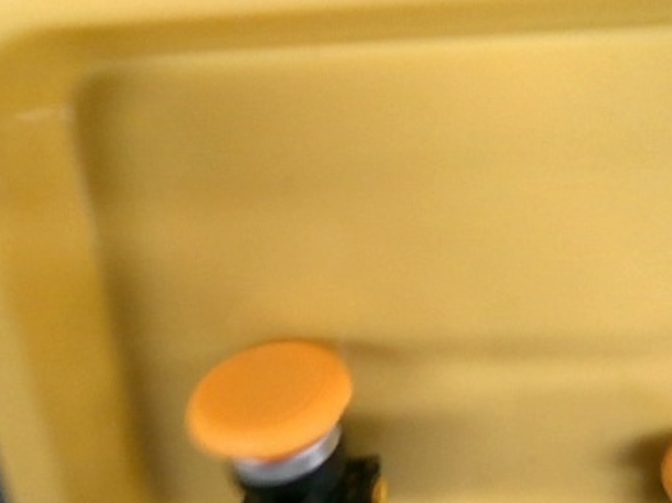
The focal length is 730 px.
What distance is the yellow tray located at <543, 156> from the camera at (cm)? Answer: about 16.3 cm
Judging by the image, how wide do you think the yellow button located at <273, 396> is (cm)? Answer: about 3.8 cm
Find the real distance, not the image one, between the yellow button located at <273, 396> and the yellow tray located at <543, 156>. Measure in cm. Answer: about 8.2 cm
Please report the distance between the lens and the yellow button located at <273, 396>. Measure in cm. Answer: about 17.1 cm
